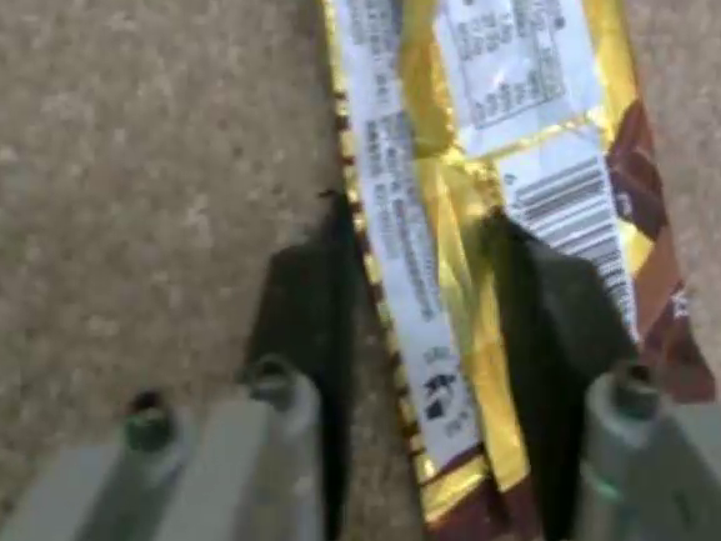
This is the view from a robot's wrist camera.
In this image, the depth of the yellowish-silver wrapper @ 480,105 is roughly 13.2 centimetres.
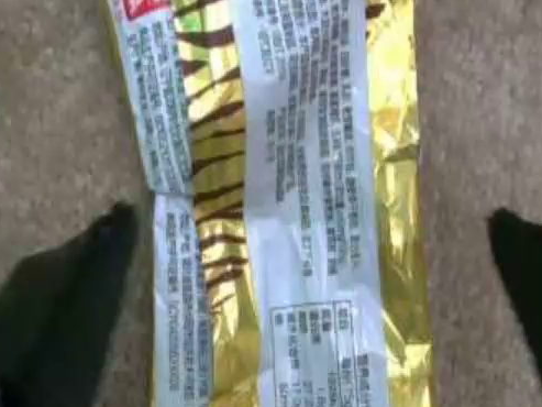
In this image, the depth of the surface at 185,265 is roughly 13.6 centimetres.
